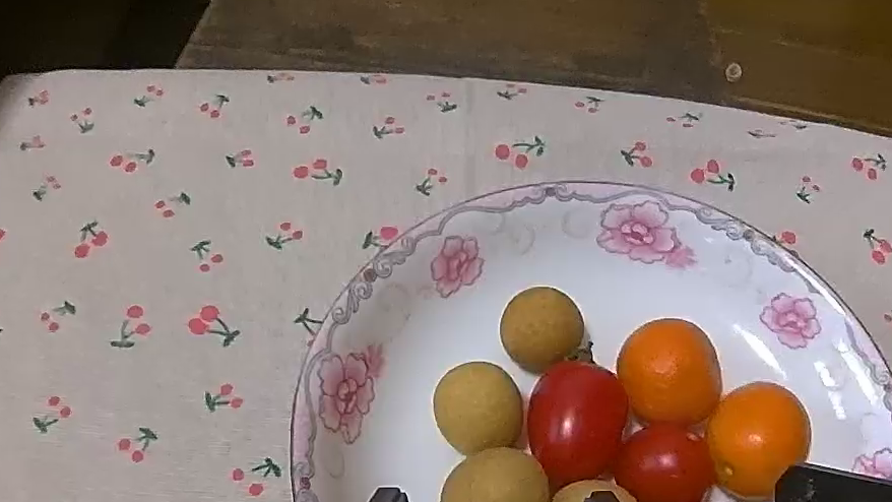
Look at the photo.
Prompt: Suppose the picture is shown in a mirror. Does the white floral plate @ 635,255 then appear on the left?
Response: yes

Prompt: To push the white floral plate @ 635,255 aside, should the gripper travel along the left or right part of the frame?
Response: right

